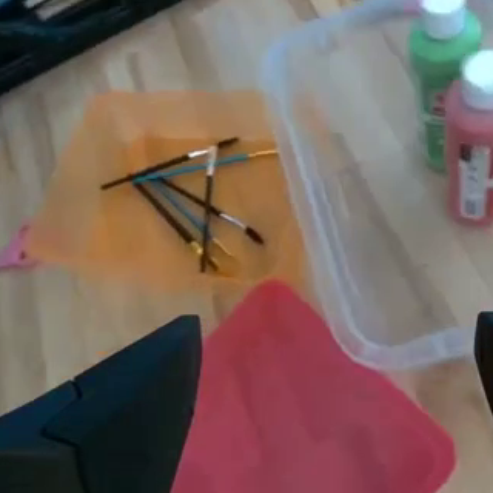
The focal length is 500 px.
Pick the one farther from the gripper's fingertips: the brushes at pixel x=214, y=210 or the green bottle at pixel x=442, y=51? The brushes
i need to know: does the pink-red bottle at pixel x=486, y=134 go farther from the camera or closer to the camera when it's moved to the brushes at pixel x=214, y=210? Farther
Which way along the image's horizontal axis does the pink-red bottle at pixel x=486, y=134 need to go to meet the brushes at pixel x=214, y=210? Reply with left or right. Left
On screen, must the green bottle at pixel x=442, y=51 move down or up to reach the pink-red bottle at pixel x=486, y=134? Down
